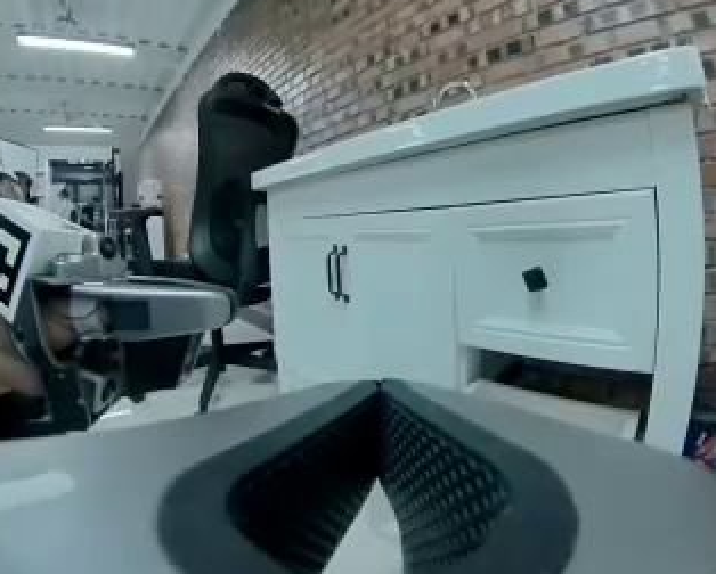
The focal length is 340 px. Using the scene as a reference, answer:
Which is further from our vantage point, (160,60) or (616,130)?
(160,60)

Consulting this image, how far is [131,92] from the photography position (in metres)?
3.681

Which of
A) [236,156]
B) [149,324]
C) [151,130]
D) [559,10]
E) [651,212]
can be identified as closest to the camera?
[149,324]

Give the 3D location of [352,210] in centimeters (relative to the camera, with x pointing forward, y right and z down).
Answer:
(69.6, -1.3, -15.6)

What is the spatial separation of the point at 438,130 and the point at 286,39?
5.545ft

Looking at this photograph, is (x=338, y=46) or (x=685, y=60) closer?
(x=685, y=60)

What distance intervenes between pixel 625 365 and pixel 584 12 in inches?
32.73

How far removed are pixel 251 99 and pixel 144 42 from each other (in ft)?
11.773

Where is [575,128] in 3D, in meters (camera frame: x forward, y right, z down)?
(0.343, 0.267, -0.184)

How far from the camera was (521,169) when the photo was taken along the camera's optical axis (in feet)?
1.351

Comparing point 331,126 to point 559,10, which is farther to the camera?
point 331,126

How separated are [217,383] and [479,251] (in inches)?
48.21

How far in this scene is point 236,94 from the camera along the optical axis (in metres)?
0.975

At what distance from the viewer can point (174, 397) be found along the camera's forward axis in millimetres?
1252

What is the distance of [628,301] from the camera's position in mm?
343

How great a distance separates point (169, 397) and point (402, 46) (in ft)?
5.144

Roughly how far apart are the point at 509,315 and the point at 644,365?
0.618 ft

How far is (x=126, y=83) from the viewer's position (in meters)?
3.595

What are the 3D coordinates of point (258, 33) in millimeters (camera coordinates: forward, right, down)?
(1832, -686, -1632)

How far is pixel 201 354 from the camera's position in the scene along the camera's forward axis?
1337 millimetres

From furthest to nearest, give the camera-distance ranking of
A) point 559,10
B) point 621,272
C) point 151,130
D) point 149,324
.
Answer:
point 151,130 → point 559,10 → point 621,272 → point 149,324

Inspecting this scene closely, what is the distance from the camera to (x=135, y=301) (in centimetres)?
19.8

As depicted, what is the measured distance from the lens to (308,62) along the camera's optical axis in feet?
4.789
